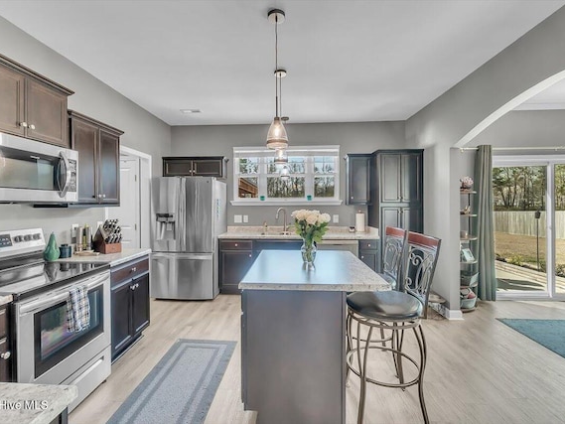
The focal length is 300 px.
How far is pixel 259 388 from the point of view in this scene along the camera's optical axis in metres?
1.87

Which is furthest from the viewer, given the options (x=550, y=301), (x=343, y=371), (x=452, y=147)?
(x=550, y=301)

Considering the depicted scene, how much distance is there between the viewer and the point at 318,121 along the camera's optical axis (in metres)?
5.04

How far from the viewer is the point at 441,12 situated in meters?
2.21

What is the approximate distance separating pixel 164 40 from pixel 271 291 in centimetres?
227

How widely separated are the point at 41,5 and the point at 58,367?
2.48 metres

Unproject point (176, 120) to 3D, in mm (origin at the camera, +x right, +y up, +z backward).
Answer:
(-1763, 1512, -4861)

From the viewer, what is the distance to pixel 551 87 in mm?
3662

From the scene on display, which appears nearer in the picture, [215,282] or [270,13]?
[270,13]

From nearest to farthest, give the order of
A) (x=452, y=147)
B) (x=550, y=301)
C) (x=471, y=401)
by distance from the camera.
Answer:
(x=471, y=401) → (x=452, y=147) → (x=550, y=301)

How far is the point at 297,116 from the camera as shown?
4726mm

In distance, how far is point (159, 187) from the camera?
4286mm

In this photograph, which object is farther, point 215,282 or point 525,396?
point 215,282

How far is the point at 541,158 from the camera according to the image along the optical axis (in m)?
4.41

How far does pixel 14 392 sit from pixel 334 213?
188 inches

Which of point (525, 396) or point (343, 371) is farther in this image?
point (525, 396)

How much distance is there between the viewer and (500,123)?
4.40 m

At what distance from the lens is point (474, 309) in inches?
157

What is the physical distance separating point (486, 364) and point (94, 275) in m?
3.38

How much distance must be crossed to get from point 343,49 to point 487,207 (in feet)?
9.92

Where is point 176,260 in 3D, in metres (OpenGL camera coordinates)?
(-1.55, -0.71, -4.28)

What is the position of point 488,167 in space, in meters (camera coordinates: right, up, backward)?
(2.81, 0.61, -4.14)

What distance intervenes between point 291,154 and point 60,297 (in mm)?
3958
